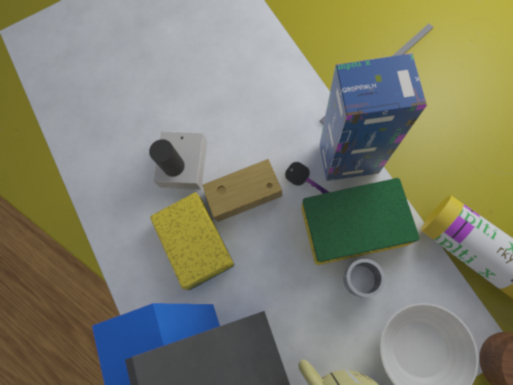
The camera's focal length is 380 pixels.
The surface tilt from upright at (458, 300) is 90°.
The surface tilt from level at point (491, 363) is 90°.
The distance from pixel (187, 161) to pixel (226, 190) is 6 cm.
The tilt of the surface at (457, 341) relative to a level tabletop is 49°.
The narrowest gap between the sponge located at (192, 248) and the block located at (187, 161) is 1 cm.
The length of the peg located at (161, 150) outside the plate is 5 cm.
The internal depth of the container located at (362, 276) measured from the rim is 3 cm.
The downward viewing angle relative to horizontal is 73°.
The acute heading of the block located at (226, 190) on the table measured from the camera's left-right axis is 21°.
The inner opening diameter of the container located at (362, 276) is 3 cm.
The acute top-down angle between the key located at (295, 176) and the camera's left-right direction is 37°.
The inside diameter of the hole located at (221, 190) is 1 cm.
